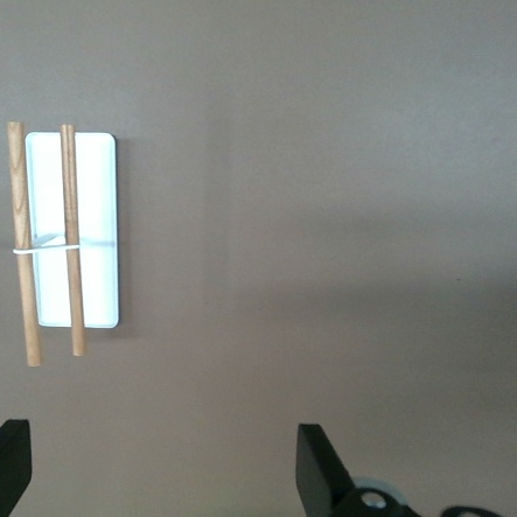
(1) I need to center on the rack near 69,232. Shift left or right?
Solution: Left.
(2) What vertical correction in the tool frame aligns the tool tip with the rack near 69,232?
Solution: 8.2 cm up.
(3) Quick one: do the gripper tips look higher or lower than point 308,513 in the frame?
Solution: Higher.
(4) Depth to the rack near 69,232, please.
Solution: 45.6 cm.
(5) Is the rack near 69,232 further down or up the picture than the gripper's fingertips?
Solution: Up.
